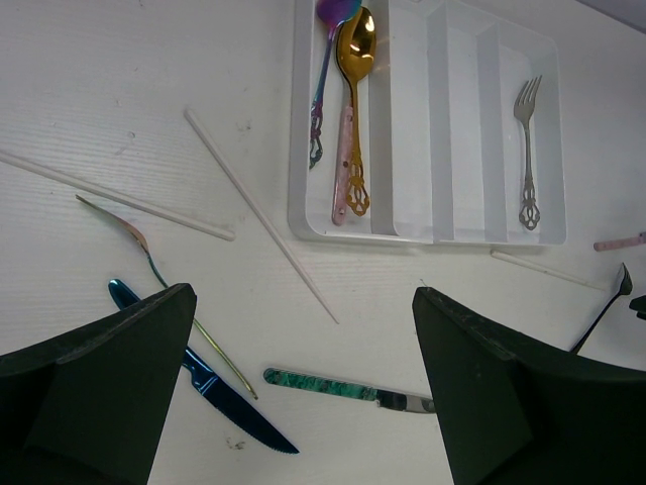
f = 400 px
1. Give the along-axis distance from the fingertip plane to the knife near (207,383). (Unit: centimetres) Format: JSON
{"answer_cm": 3.6}
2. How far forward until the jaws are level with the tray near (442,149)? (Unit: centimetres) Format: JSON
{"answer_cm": 28.2}
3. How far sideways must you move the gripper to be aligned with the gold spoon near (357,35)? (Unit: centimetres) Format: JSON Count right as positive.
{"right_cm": 4.0}
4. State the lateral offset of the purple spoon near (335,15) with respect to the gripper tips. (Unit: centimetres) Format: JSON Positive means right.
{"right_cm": 1.9}
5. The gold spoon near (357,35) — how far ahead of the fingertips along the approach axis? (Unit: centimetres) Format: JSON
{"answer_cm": 31.0}
